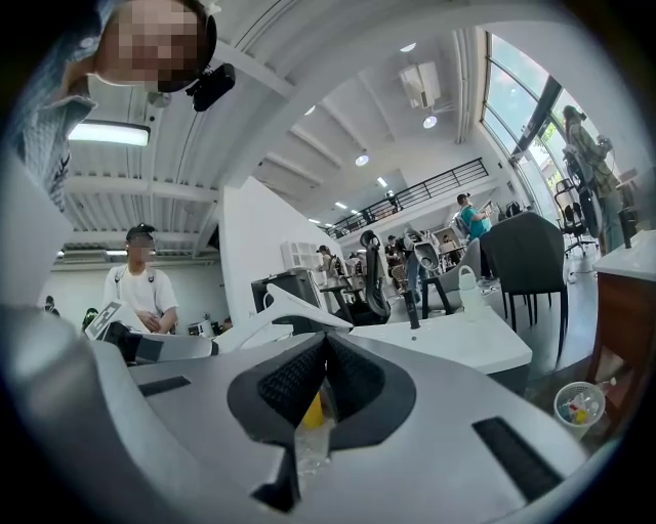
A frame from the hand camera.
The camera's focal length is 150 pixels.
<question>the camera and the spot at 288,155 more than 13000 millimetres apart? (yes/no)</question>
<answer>no</answer>
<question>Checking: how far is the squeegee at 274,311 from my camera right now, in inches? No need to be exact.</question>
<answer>Its depth is about 7 inches.</answer>
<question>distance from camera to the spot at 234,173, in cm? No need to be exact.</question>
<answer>Looks like 165 centimetres.</answer>
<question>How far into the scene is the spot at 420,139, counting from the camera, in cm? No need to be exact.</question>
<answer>Roughly 452 centimetres from the viewpoint.</answer>
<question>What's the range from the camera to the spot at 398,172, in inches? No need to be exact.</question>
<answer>About 218 inches from the camera.</answer>
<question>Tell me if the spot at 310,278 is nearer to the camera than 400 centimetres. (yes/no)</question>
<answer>yes</answer>
